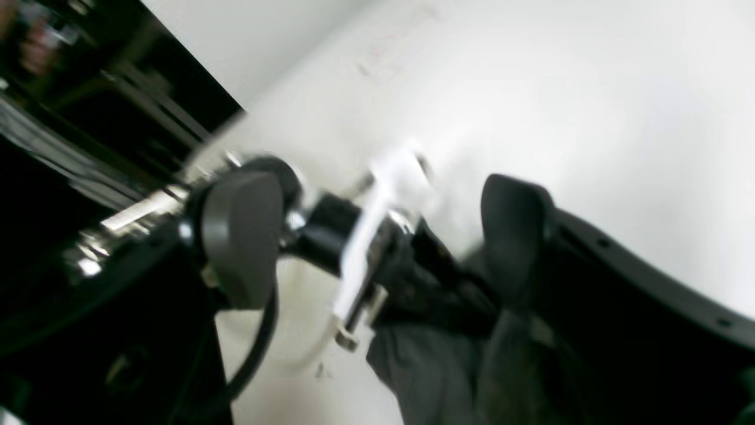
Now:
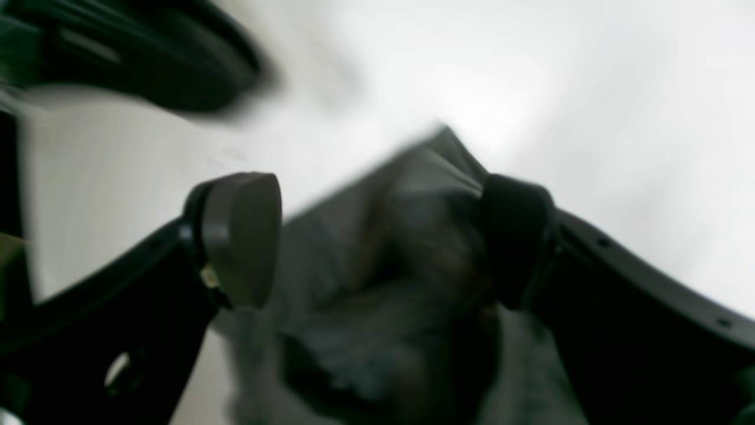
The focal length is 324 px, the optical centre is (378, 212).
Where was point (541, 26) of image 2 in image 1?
[597, 126]
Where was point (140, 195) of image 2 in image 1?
[296, 285]
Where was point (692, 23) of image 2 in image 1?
[730, 105]
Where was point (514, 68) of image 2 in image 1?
[582, 159]
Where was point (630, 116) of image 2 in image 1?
[697, 183]
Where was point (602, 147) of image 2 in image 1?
[678, 210]
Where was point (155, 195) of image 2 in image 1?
[308, 284]
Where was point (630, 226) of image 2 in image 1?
[726, 274]
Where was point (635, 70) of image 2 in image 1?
[690, 147]
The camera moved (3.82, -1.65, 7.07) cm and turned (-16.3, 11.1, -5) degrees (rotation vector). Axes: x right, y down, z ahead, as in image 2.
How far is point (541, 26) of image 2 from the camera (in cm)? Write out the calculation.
In image 1: (597, 126)
Lens distortion: small
Without the rotation = (597, 126) rotated by (16.3, -11.1, 5) degrees = (543, 51)
Disparity in y = 51 - 26 = 25 px
Pixels from centre = 51 - 212 = -161 px
Depth = (focal length * move down - pixels from centre * move ahead) / disparity = (324 * (-1.65) - (-161) * 7.07) / 25 = (-534.6 - (-1138.27)) / 25 = 603.67 / 25 = 24.1 cm
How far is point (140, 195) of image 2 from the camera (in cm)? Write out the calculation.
In image 1: (296, 285)
Lens distortion: small
Without the rotation = (296, 285) rotated by (16.3, -11.1, 5) degrees = (225, 183)
Disparity in x = 225 - 140 = 85 px
Pixels from centre = 225 - 378 = -153 px
Depth = (focal length * move right - pixels from centre * move ahead) / disparity = (324 * 3.82 - (-153) * 7.07) / 85 = (1237.68 - (-1081.71)) / 85 = 2319.39 / 85 = 27.3 cm
